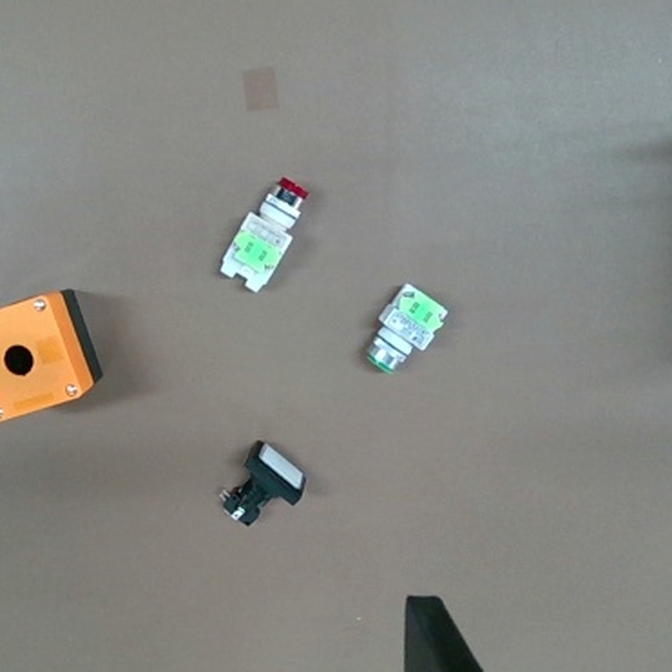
### Determine whether the orange box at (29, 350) is within 600 millimetres of the end-effector fingertips.
Yes

